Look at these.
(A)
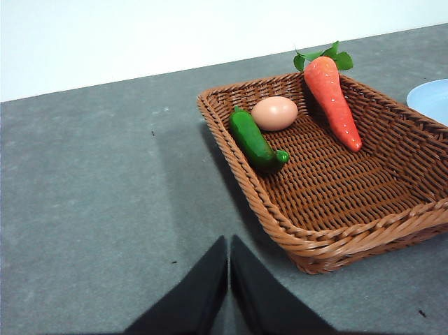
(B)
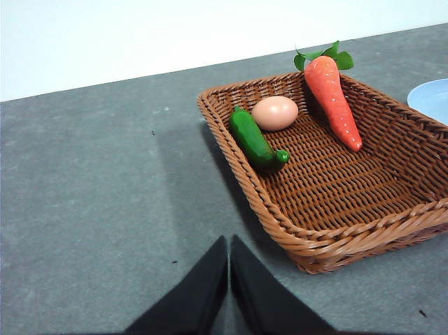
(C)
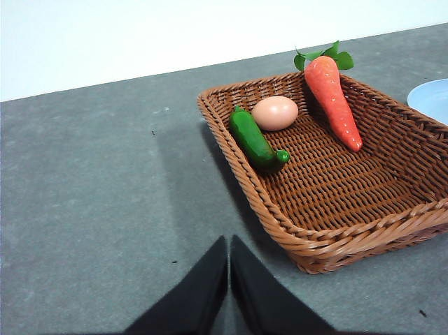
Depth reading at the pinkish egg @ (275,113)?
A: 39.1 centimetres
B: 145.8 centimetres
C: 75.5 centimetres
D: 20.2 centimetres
A
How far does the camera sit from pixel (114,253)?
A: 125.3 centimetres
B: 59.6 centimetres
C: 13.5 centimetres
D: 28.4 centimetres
D
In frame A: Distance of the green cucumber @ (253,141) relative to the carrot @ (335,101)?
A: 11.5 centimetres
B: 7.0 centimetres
A
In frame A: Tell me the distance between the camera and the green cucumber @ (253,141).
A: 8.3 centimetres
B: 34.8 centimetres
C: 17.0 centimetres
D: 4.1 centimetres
B
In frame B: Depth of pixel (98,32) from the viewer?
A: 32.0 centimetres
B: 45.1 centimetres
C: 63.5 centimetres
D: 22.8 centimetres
C
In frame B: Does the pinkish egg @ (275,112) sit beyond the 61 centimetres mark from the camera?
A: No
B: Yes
A
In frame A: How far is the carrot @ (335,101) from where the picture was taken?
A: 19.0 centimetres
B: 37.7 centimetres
B
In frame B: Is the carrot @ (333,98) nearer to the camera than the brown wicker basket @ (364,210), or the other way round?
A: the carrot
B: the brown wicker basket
B
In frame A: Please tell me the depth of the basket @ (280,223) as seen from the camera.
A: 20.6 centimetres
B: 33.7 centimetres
A
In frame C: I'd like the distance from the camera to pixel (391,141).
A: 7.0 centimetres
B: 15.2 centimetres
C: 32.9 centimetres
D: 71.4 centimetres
C
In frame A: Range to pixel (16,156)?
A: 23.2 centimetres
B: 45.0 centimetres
B
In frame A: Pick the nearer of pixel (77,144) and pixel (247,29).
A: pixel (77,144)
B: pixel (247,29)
A
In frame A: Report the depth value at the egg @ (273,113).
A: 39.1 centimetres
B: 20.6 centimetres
A
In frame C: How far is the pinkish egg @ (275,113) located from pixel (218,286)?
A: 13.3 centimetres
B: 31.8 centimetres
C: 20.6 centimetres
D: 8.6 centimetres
B
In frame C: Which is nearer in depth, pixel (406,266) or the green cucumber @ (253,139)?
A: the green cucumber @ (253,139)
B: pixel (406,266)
B
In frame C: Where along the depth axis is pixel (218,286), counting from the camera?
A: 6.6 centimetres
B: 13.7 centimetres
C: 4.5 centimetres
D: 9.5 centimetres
D
